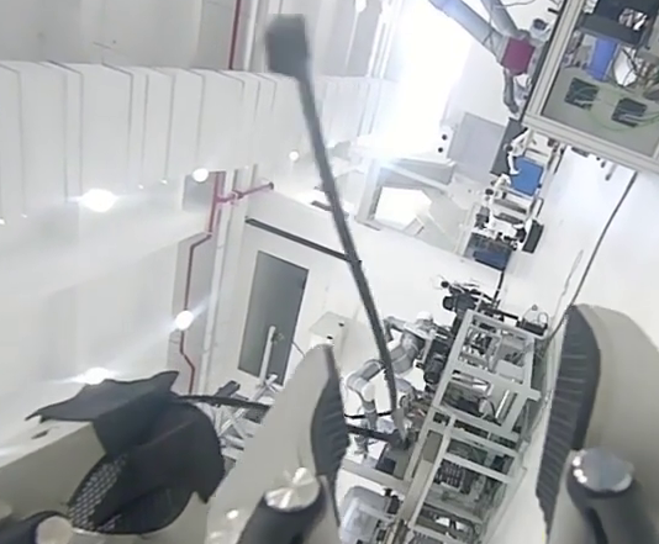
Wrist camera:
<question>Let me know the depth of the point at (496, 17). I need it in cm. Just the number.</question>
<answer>339.0</answer>
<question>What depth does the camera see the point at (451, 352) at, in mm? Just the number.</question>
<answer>4360</answer>
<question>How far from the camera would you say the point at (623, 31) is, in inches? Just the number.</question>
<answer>119.9</answer>
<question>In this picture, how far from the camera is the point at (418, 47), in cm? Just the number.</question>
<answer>767.4</answer>
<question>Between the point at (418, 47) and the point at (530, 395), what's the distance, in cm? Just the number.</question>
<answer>542.6</answer>
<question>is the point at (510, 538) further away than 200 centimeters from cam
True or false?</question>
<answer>true</answer>
